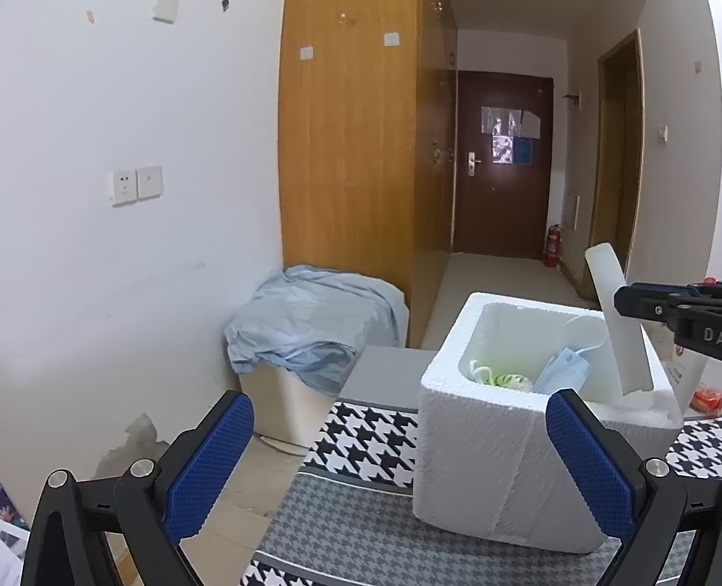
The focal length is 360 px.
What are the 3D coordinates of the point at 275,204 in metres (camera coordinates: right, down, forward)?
(-0.375, -0.380, 1.474)

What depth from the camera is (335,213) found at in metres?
1.452

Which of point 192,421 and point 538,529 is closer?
point 538,529

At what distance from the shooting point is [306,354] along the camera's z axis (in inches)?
43.32

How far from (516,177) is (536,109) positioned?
2.634 feet

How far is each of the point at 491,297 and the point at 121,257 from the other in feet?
2.875

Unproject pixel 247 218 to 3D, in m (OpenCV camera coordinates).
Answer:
(-0.440, -0.282, 1.300)

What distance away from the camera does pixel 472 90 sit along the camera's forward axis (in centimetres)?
319.2

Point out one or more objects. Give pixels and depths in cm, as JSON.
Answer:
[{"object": "houndstooth cloth", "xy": [372, 566], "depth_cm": 22.9}, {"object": "white foam box", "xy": [511, 463], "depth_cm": 19.8}, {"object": "strip", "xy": [617, 320], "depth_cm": 18.7}, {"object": "wooden wardrobe", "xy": [355, 107], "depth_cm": 126.4}]

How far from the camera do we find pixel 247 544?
0.883 meters

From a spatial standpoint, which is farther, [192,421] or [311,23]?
[311,23]

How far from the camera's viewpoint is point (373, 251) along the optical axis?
146.1 centimetres

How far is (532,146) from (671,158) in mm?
2258

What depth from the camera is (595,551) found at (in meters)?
0.198

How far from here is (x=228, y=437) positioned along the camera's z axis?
3.77 inches

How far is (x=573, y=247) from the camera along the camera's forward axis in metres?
2.849

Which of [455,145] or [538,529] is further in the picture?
[455,145]

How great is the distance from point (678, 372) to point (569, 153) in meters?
3.509
